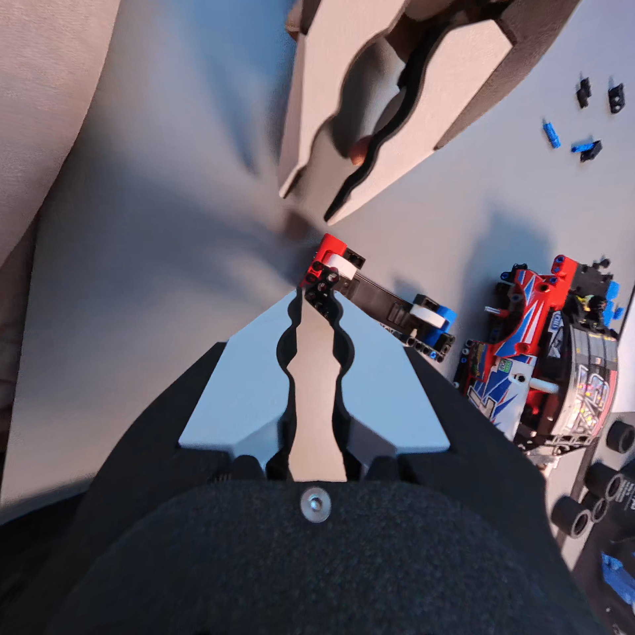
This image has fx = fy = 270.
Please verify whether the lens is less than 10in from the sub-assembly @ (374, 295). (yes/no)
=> Yes.
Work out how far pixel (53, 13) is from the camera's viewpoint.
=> Approx. 86mm.
